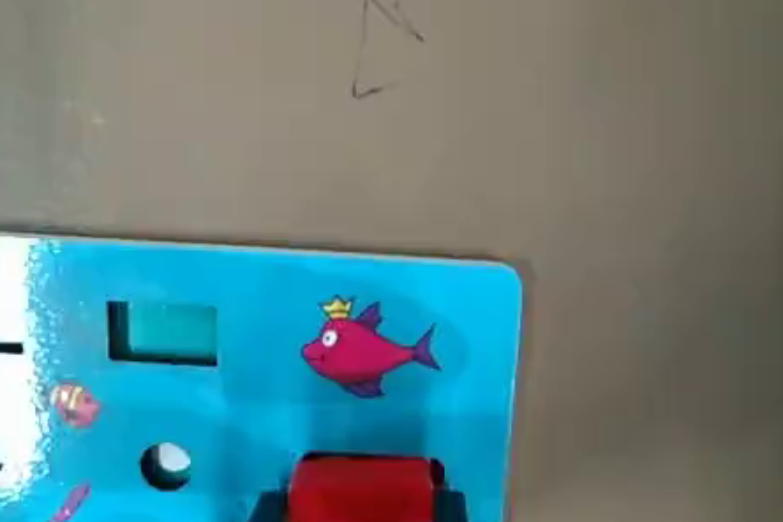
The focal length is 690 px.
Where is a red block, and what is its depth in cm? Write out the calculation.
Position in the image: (360, 492)
Edge pixels: (288, 493), (438, 493)
Size in pixels = 438 - 288 = 150 px
Real size ≈ 3.3 cm
Distance = focal length · real size / size in pixels = 690 · 3.3 / 150 = 15.2 cm
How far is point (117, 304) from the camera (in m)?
0.156
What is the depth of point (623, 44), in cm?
14.6
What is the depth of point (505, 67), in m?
0.147
